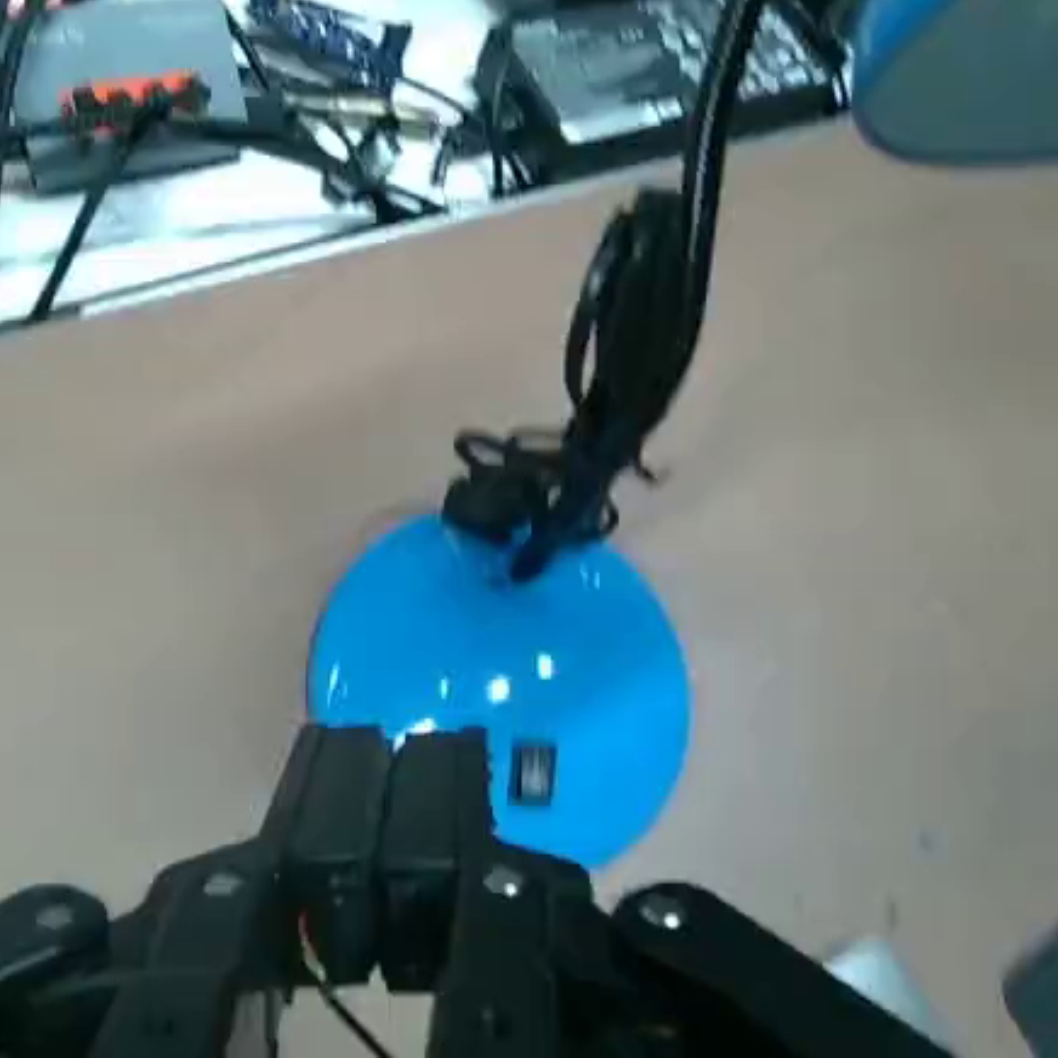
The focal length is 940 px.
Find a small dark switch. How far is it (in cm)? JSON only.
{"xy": [530, 775], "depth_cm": 29.5}
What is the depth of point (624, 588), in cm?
36.2
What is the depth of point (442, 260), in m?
0.423
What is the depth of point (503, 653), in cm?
34.3
